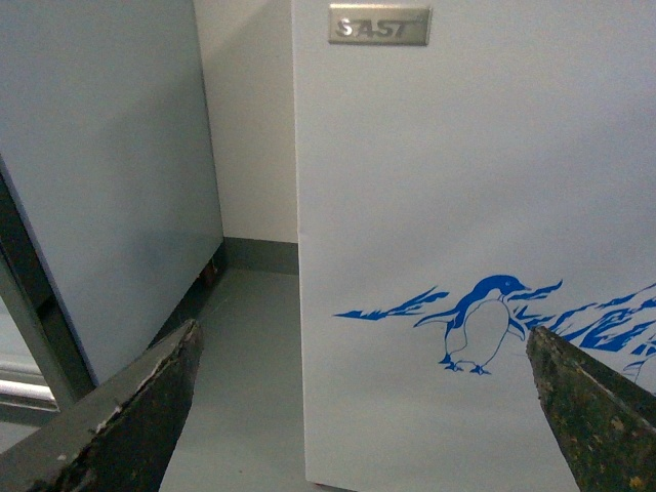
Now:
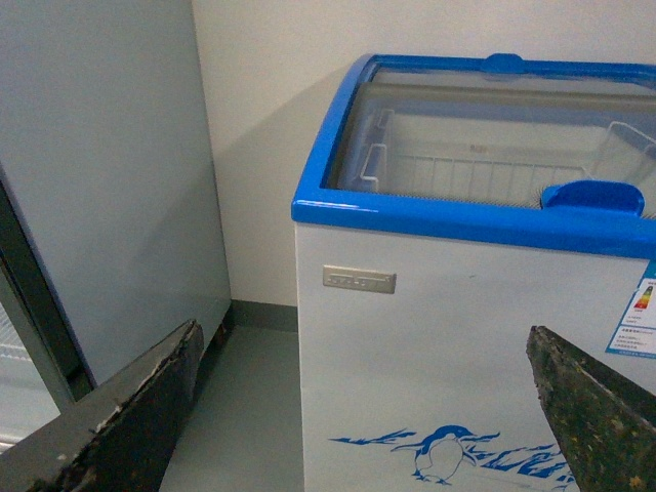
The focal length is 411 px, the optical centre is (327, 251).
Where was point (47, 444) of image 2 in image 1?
on the gripper
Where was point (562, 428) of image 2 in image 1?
on the gripper
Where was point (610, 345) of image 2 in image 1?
hidden
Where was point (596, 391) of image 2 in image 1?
on the gripper
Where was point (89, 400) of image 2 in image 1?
on the gripper
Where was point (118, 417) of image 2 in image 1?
on the gripper
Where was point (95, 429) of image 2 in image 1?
on the gripper
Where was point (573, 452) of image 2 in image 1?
on the gripper
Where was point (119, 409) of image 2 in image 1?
on the gripper
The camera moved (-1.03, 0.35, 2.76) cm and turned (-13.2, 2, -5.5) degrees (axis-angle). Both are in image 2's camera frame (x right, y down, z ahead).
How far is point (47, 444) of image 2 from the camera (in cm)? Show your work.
Same point in image 1: it moves with the camera, so can't triangulate
Depth ≈ 6.1 cm
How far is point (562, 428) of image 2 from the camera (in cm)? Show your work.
Same point in image 1: it moves with the camera, so can't triangulate
Depth ≈ 8.8 cm
